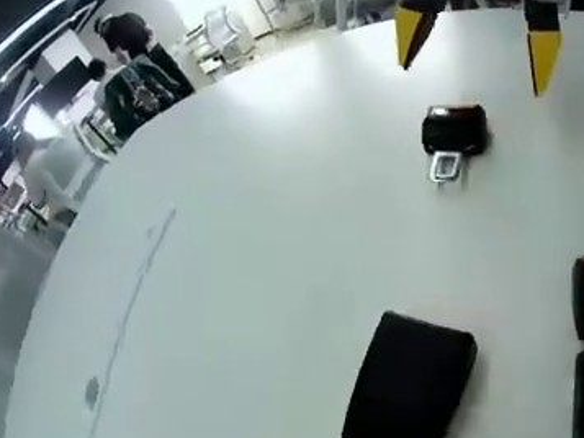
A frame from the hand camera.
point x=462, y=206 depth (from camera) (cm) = 22.2
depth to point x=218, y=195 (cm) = 38.5
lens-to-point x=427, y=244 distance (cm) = 21.7
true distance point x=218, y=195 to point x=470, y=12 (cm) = 49.0
